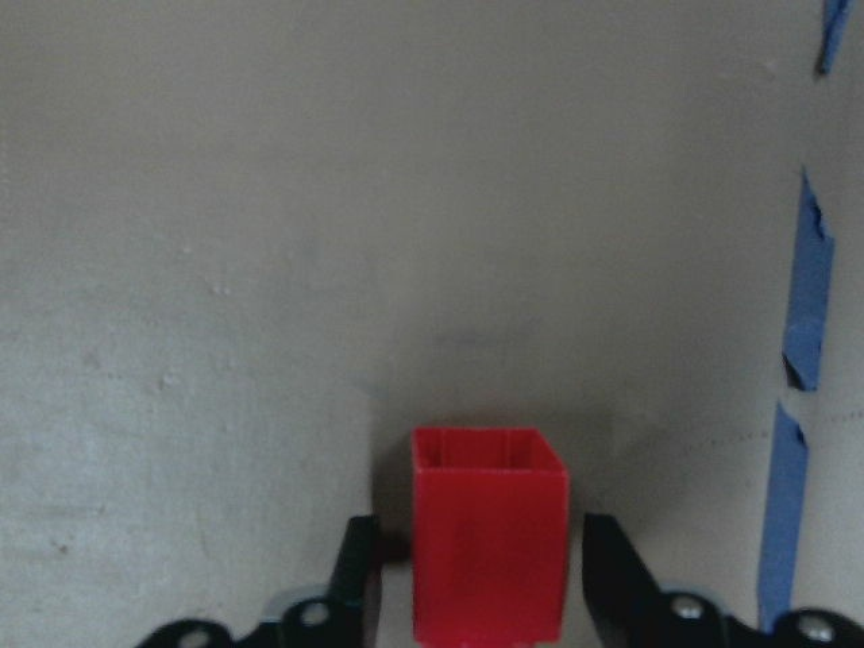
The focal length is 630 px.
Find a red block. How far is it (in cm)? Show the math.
Position in the image: (490, 486)
Opposite edges: (413, 537), (567, 537)
Apparent span = 567 - 413 = 154 px
Actual span ≈ 3.1 cm
Distance from the camera = focal length · actual span / apparent span = 630 · 3.1 / 154 = 12.7 cm
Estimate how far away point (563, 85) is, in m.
0.149
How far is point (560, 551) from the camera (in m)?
0.128
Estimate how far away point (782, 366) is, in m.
0.159
